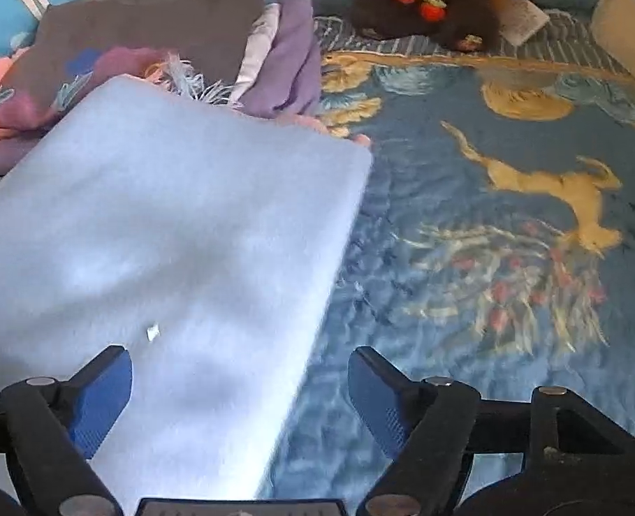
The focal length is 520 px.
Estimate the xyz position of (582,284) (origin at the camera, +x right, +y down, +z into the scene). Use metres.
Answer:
(0.160, 0.017, 0.283)

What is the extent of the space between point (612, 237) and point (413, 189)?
0.469ft

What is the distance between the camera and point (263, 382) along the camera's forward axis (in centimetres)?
21.0

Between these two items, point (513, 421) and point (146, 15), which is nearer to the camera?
point (513, 421)

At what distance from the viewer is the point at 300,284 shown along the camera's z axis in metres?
0.243

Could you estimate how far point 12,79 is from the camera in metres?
0.397

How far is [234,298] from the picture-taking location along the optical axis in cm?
23.0

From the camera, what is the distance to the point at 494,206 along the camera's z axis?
334mm

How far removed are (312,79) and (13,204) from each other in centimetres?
28.4

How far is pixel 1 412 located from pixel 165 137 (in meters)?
0.249

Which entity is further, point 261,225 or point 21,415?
point 261,225

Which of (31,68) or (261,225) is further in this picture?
(31,68)

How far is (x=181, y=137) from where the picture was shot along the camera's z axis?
0.300 metres

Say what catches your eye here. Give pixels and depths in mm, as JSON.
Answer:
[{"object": "light-blue garment", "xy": [130, 267], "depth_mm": 235}, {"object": "bedspread", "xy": [556, 253], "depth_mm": 302}]

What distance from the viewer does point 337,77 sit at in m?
0.469

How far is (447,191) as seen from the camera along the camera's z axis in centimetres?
34.8

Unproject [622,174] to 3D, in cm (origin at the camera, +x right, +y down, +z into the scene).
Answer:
(24.0, -6.1, 35.2)

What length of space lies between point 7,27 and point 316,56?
0.427 metres
